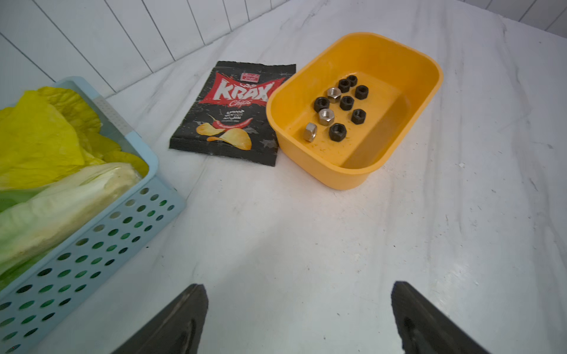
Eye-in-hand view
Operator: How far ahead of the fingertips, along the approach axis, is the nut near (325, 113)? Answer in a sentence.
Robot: The forward distance from the fingertips along the gripper's axis to the nut near (325, 113) is 0.255 m.
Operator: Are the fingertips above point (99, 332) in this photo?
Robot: Yes.
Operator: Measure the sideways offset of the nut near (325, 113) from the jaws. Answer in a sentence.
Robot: The TCP must translate sideways to align with the nut near (325, 113), by 0.055 m to the right.
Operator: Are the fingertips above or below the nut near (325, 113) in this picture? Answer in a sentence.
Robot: In the picture, the fingertips are below the nut near (325, 113).
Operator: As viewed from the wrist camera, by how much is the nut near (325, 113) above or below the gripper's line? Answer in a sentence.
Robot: The vertical component of the nut near (325, 113)'s offset from the gripper axis, in the wrist image, is 0.031 m up.
